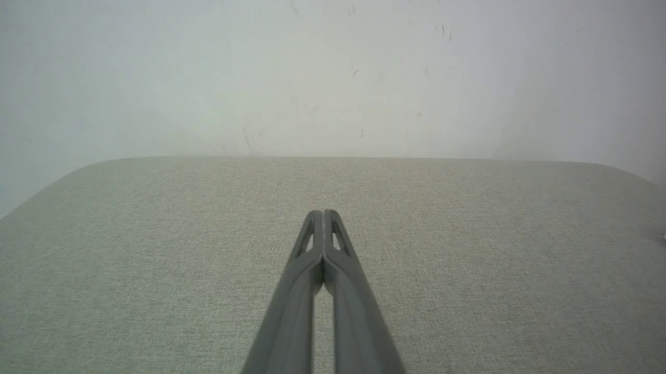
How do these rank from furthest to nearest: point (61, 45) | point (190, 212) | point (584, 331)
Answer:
point (61, 45), point (190, 212), point (584, 331)

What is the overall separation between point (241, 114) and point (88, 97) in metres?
0.32

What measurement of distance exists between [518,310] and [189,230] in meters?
0.31

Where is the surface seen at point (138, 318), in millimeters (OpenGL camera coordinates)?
(-145, -105, -186)

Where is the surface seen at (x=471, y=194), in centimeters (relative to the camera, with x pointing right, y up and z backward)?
(18.7, -1.9, -34.2)

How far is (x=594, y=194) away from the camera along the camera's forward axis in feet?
1.12

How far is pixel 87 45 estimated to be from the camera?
0.47m

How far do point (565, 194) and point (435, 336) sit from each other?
310 millimetres

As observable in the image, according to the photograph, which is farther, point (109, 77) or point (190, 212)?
point (109, 77)

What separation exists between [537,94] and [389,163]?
0.44 meters

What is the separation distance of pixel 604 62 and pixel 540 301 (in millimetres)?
663

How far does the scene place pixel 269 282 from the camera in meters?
0.21

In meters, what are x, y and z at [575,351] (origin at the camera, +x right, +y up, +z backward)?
(0.179, -0.127, -0.176)

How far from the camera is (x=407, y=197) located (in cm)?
33.1

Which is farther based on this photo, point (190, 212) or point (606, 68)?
point (606, 68)

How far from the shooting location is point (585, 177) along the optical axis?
38.6 centimetres

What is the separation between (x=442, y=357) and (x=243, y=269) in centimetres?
17.0

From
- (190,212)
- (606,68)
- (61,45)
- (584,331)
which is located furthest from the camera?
(606,68)

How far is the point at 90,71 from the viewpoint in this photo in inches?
19.61

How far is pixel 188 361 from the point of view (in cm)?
16.5

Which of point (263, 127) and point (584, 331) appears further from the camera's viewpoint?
point (263, 127)

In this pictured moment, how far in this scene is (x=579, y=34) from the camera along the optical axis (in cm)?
50.4

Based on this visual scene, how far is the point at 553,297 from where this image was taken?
0.21 meters
